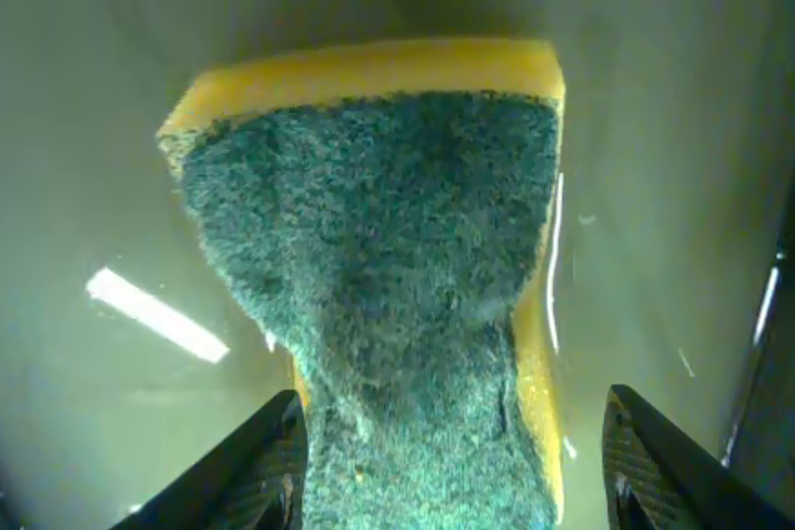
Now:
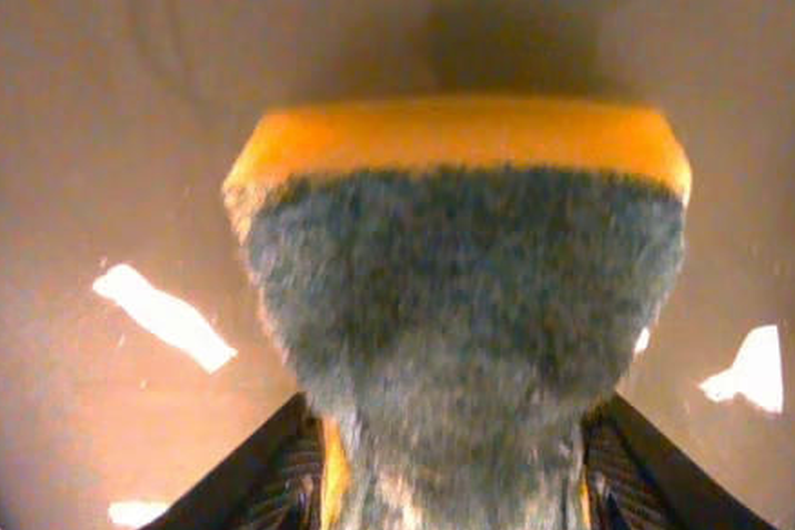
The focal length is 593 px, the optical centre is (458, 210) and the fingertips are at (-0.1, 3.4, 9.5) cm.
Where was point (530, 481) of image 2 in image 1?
[462, 382]
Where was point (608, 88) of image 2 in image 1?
[502, 25]
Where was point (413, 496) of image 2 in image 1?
[362, 405]
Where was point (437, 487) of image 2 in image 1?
[378, 392]
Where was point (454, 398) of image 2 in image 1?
[380, 308]
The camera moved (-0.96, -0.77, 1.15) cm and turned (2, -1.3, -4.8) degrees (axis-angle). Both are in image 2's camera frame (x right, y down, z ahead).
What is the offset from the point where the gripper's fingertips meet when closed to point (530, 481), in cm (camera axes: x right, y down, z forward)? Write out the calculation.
Same point in image 1: (462, 382)
Lens distortion: small
With the camera's turn undone = (462, 382) rotated by (-2, 1.3, 4.8) degrees = (460, 405)
Shift in y = 405 - 481 = -76 px
Pixels from centre = 405 - 210 = 195 px
Depth = (focal length * move down - pixels from centre * move ahead) / shift = (593 * (-0.77) - 195 * 1.15) / (-76) = (-456.61 - 224.25) / (-76) = -680.86 / (-76) = 9.0 cm
Right of the camera = (x - centre x) * depth / focal length = (530 - 458) * 9.0 / 593 = 1.1 cm
Down from the camera = (y - centre y) * depth / focal length = (481 - 210) * 9.0 / 593 = 4.1 cm
Offset = (right, down, depth) - fingertips = (1.1, 4.1, 9.0) - (-0.1, 3.4, 9.5) = (1.2, 0.7, -0.5) cm
Between the fingers? yes
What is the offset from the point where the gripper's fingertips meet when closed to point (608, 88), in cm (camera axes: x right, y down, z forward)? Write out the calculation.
Same point in image 1: (502, 25)
Lens distortion: small
With the camera's turn undone = (502, 25) rotated by (-2, 1.3, 4.8) degrees = (529, 52)
Shift in x = 529 - 608 = -79 px
Pixels from centre = 529 - 458 = 71 px
Depth = (focal length * move right - pixels from centre * move ahead) / shift = (593 * (-0.96) - 71 * 1.15) / (-79) = (-569.28 - 81.65) / (-79) = -650.93 / (-79) = 8.2 cm
Right of the camera = (x - centre x) * depth / focal length = (608 - 458) * 8.2 / 593 = 2.1 cm
Down from the camera = (y - centre y) * depth / focal length = (88 - 210) * 8.2 / 593 = -1.7 cm
Offset = (right, down, depth) - fingertips = (2.1, -1.7, 8.2) - (-0.1, 3.4, 9.5) = (2.2, -5.1, -1.3) cm
Between the fingers? no
